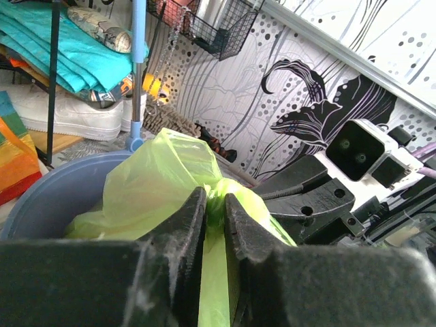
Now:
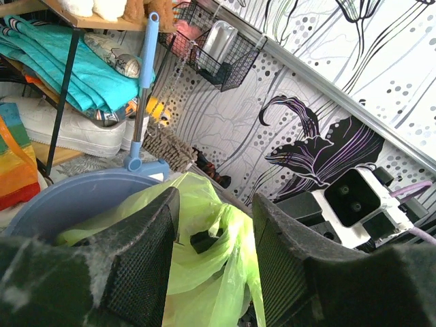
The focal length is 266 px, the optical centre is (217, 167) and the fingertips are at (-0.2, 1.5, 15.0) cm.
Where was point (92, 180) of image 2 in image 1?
[92, 164]
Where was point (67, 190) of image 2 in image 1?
[66, 176]
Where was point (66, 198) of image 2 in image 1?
[67, 184]
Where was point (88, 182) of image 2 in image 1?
[88, 166]
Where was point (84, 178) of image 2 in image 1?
[83, 163]
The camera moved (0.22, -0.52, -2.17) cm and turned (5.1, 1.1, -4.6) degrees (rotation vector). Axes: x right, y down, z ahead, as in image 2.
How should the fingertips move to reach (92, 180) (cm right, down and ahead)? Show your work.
In image 1: (92, 164)
Lens distortion: small
Without the rotation = (92, 164) rotated by (-5.1, -1.1, 4.6) degrees = (85, 177)
Shift in x = 85 - 92 = -7 px, too small to triangulate
Depth ≈ 34.5 cm
Right of the camera ≈ -16.4 cm
Down from the camera ≈ 1.7 cm
Offset = (right, down, depth) - fingertips = (-16.4, 1.7, 34.5) - (-0.2, 1.5, 15.0) = (-16.2, 0.2, 19.5) cm
Between the fingers? no
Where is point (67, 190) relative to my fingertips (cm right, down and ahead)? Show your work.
In image 1: (66, 176)
Lens distortion: small, but the parallax is too slight for a reliable depth
Depth ≈ 31.6 cm
Right of the camera ≈ -18.2 cm
Down from the camera ≈ 2.7 cm
Offset = (right, down, depth) - fingertips = (-18.2, 2.7, 31.6) - (-0.2, 1.5, 15.0) = (-18.0, 1.2, 16.6) cm
Between the fingers? no
